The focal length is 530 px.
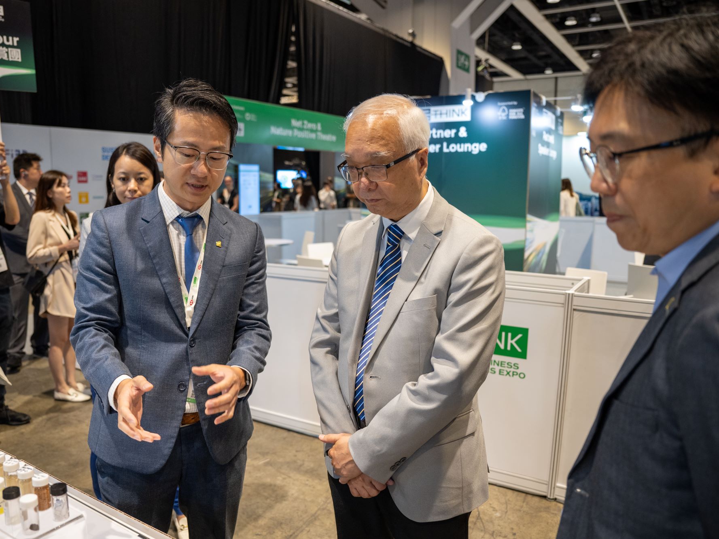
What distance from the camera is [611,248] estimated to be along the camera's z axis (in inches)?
353

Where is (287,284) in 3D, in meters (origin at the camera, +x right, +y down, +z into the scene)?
(-0.47, 0.10, 3.44)

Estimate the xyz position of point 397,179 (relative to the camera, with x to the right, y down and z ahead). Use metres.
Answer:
(0.10, -0.24, 1.38)

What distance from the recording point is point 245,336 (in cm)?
148

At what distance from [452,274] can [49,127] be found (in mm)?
4668

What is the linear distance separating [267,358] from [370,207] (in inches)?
92.6

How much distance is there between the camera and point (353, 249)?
1548 mm

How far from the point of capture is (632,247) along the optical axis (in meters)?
0.77

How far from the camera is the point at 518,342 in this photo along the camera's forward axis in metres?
2.83

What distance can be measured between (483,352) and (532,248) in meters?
4.00

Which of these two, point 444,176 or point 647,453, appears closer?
point 647,453

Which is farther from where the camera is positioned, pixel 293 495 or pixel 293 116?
pixel 293 116

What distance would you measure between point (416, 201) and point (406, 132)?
19 cm

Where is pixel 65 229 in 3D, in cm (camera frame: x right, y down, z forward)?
(-218, -30, 384)

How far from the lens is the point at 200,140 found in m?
1.35

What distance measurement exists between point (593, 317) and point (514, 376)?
51cm

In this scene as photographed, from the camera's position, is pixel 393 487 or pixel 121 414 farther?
pixel 393 487

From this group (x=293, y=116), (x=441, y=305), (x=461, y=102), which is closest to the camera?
(x=441, y=305)

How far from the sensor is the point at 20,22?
134 inches

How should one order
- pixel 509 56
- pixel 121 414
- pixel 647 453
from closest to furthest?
pixel 647 453 → pixel 121 414 → pixel 509 56

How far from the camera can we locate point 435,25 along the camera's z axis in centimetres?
965

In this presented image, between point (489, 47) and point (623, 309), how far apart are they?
12746 mm

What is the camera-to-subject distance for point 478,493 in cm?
141
